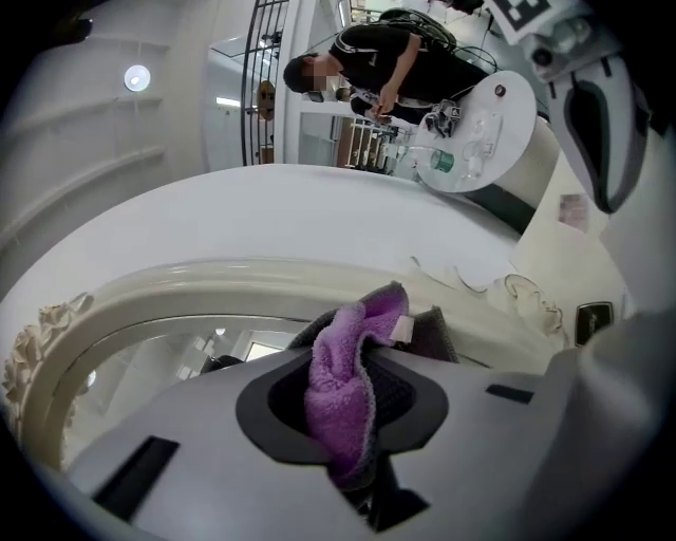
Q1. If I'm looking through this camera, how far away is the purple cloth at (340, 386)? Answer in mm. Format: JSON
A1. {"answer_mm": 71}

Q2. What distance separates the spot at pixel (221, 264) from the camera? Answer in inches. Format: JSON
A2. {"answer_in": 5.1}

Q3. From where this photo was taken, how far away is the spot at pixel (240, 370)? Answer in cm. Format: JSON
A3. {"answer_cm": 6.4}

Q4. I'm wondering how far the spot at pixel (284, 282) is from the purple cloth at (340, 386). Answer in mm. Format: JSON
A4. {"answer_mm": 83}

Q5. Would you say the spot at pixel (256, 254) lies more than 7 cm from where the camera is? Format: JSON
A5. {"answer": true}

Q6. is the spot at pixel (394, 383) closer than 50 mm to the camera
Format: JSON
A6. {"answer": false}

